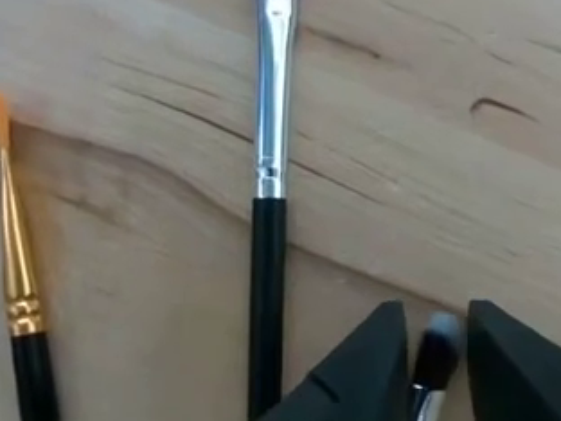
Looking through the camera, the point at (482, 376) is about 0.09 m away.
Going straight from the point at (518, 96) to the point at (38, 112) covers 0.08 m.
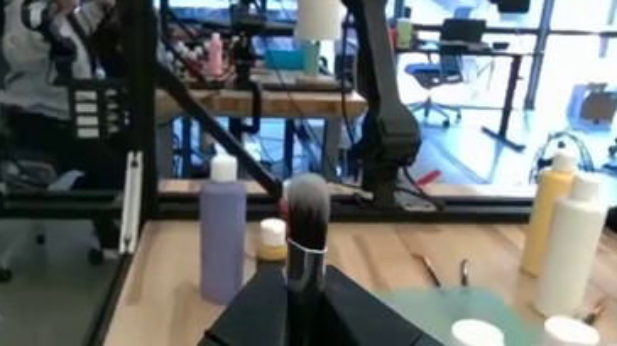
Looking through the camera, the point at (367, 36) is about 0.85 m away.
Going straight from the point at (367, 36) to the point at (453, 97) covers 4.57 m.
